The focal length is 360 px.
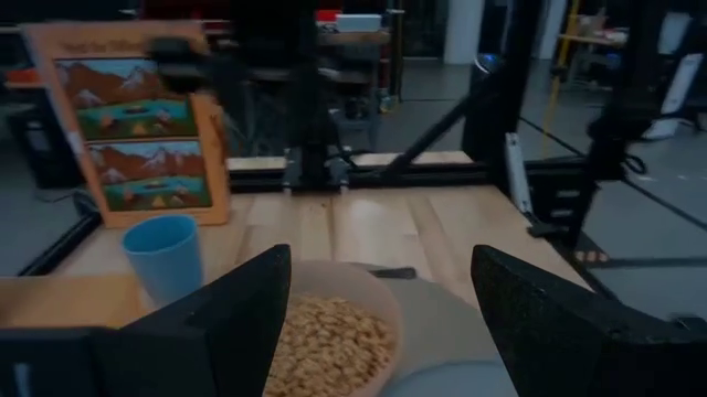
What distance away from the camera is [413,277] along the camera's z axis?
477 mm

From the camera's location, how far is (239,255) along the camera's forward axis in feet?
1.711

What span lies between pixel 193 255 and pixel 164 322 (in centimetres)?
36.7

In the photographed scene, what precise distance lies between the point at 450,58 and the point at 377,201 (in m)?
5.270

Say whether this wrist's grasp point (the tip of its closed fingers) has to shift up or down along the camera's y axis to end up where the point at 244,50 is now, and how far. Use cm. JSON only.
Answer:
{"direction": "up", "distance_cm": 14.2}

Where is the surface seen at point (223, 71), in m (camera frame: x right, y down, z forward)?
(-0.104, -0.103, 0.279)

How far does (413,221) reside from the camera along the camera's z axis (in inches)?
23.86

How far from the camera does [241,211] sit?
2.075ft

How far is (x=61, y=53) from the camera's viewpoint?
460mm

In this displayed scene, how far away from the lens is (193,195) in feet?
1.852

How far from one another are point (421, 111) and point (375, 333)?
159.65 inches

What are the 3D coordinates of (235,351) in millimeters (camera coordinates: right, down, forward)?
(-23, 29, 68)

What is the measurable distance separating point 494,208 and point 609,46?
5.115m

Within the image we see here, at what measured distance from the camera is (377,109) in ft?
11.222

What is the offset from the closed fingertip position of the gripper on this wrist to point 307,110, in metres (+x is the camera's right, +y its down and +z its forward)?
(-0.052, -0.098, 0.199)

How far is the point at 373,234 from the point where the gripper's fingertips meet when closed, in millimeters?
461

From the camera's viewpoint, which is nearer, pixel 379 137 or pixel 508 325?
pixel 508 325

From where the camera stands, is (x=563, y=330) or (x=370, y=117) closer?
(x=563, y=330)

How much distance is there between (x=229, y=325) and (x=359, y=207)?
0.581 metres

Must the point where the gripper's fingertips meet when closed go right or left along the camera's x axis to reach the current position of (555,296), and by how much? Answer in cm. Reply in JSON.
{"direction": "right", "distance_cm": 3.0}

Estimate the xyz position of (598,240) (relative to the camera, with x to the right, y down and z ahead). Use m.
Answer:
(1.411, 0.228, 2.064)

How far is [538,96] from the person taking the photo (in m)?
4.395

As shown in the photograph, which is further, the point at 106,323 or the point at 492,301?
the point at 106,323

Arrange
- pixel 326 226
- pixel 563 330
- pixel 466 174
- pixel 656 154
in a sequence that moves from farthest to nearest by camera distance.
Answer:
pixel 656 154 → pixel 466 174 → pixel 326 226 → pixel 563 330

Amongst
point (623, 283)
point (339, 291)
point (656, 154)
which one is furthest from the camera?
point (656, 154)

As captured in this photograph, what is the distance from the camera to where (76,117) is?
0.499m

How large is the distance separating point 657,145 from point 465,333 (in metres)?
4.245
